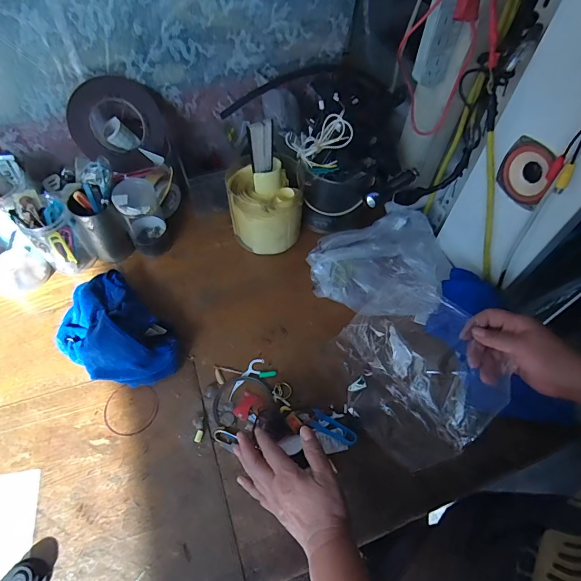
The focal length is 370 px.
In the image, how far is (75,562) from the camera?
40.7 centimetres

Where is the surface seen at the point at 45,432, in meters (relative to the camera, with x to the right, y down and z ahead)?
(-0.331, 0.191, 0.485)

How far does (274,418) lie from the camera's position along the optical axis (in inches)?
19.54

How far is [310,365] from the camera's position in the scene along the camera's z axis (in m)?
0.54

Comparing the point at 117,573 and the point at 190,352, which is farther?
the point at 190,352

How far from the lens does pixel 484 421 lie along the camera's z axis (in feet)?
1.29

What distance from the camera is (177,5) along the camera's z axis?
0.56 meters

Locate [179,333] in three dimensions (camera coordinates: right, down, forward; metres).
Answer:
(-0.171, 0.067, 0.568)

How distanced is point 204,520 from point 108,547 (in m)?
0.11

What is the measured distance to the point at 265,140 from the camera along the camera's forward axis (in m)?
0.54

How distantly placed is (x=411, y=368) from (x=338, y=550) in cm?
21.1

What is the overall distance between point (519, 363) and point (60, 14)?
0.72 meters

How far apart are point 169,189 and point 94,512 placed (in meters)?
0.49

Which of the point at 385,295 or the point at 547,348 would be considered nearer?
the point at 547,348

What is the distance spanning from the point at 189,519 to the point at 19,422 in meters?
0.27

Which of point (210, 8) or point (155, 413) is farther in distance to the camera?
point (210, 8)

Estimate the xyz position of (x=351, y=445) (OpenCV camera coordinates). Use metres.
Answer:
(0.079, 0.201, 0.478)

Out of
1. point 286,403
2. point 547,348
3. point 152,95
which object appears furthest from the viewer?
point 152,95

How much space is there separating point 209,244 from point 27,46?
37.0 centimetres

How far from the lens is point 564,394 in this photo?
1.254 ft

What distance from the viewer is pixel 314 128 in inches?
23.36

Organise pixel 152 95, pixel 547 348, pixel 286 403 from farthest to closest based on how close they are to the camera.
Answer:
pixel 152 95 > pixel 286 403 > pixel 547 348

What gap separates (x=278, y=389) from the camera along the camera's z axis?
0.53 meters
